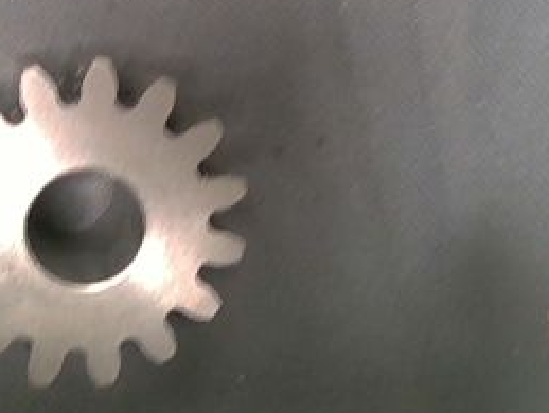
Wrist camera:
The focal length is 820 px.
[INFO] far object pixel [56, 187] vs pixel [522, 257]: pixel [522, 257]
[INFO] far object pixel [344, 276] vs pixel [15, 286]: pixel [344, 276]
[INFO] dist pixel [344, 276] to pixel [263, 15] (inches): 1.8
